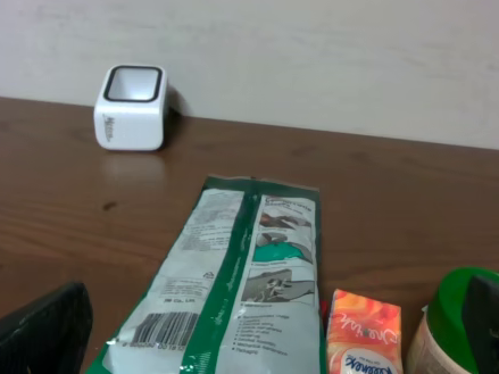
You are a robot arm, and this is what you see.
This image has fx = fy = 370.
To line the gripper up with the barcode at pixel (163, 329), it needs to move 0.069 meters to the left.
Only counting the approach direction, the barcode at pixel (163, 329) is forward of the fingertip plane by 0.101 meters.
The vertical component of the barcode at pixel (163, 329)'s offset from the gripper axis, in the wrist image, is 0.115 meters down.
